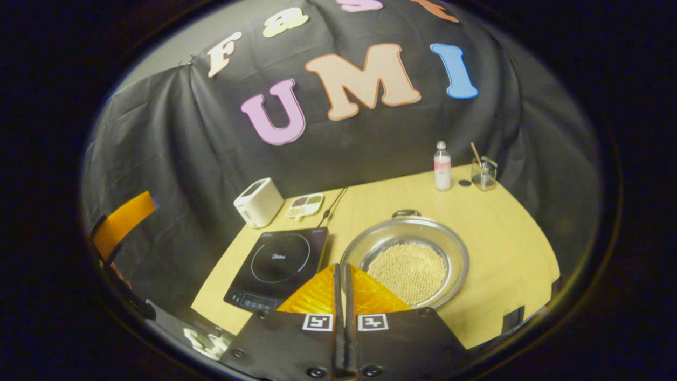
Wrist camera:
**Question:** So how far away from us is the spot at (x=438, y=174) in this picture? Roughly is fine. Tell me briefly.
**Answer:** Around 54 cm.

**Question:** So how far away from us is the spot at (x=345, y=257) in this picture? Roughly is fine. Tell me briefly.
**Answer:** Around 36 cm.

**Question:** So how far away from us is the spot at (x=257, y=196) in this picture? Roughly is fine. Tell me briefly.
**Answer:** Around 65 cm.

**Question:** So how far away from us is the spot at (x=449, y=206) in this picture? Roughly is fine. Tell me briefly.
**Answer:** Around 48 cm.

